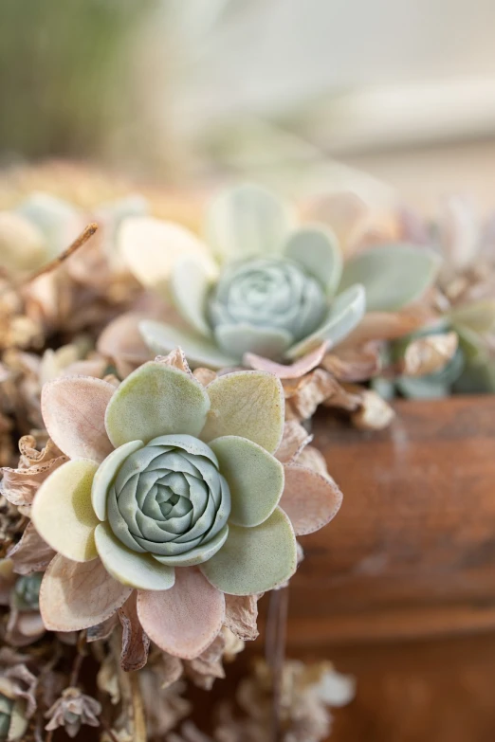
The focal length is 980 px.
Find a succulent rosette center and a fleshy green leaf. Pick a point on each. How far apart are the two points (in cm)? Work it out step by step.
Succulent rosette center: pixel (170, 499), depth: about 19.6 cm
Fleshy green leaf: pixel (67, 511), depth: about 19.1 cm
Difference across the image: about 2.0 cm
Depth difference = 19.6 - 19.1 = 0.5 cm
Total distance = sqrt(difference across the image^2 + depth difference^2) = sqrt(2.0^2 + 0.5^2) = 2.1 cm
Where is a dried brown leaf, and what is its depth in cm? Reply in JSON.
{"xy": [133, 637], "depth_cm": 19.9}
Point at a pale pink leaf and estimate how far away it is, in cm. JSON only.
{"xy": [183, 614], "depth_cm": 19.6}
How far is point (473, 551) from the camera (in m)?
0.27
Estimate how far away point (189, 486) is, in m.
0.20
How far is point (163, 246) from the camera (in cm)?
25.1
